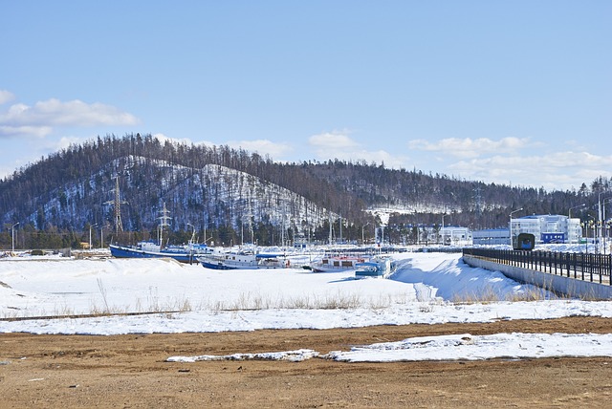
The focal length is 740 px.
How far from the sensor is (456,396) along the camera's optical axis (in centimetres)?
1016

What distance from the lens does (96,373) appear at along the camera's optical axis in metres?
13.1

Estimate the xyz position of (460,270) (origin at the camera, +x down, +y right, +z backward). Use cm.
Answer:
(526, 1222, -5872)

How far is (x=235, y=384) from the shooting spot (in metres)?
11.6

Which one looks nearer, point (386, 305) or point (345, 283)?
point (386, 305)

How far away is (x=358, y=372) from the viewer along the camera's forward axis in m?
12.4

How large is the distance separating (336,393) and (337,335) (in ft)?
21.4

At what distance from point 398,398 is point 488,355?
12.0ft

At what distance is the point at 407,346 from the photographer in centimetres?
1491

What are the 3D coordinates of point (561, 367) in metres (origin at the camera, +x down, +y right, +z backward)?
(2.65, 4.16, -12.05)

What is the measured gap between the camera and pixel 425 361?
13.2 metres

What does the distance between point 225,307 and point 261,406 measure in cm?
1738

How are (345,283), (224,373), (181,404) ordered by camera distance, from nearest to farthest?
(181,404) < (224,373) < (345,283)

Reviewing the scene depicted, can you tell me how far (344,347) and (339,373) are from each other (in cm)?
310

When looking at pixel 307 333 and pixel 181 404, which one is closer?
pixel 181 404

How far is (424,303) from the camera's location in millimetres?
24594

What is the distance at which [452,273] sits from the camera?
2259 inches

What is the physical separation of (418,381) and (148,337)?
850 centimetres

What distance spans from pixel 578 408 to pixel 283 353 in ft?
21.5

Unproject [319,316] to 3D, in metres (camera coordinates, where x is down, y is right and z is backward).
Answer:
(3.09, 0.38, -20.39)

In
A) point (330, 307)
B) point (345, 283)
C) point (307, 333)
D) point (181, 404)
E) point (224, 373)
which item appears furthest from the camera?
point (345, 283)

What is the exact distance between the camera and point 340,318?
19.9m

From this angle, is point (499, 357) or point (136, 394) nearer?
point (136, 394)
